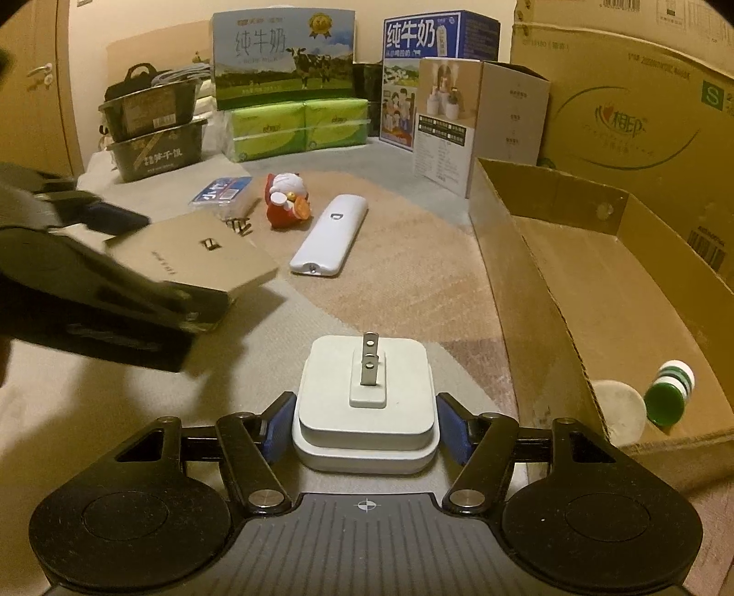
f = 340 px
<question>Is the claim 'the white plug adapter is nearer the camera than the white remote' false?</question>
<answer>no</answer>
<question>Cutting away the image from the bottom up, is the white remote gone before the white plug adapter?</question>
<answer>no</answer>
